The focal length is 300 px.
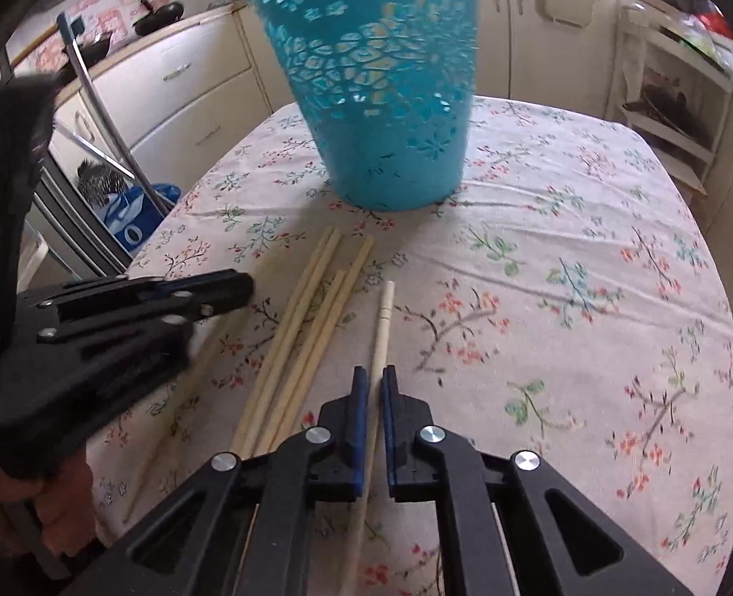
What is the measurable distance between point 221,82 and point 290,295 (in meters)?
1.373

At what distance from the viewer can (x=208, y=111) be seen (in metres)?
0.977

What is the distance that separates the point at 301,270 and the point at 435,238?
8.2 centimetres

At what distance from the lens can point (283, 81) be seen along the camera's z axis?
111.2cm

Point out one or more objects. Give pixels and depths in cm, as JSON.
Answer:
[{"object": "cloth", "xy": [594, 294], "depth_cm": 13.1}]

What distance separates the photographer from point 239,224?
220 millimetres

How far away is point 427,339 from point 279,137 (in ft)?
0.963

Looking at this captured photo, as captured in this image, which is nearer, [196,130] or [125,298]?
[125,298]

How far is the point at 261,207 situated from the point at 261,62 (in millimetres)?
1386

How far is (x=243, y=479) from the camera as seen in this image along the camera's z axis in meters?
0.066

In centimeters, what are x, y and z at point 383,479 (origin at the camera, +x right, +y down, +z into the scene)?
(0.6, 7.2, 10.5)

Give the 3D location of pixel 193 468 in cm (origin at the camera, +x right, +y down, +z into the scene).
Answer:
(-8.8, 8.5, 11.6)

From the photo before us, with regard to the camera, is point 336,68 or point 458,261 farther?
point 458,261

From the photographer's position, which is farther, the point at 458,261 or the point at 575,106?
the point at 575,106

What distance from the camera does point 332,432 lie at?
0.277ft

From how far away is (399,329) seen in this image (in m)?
0.145

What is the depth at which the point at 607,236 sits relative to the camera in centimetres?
15.0

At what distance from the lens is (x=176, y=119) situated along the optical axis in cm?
85.9
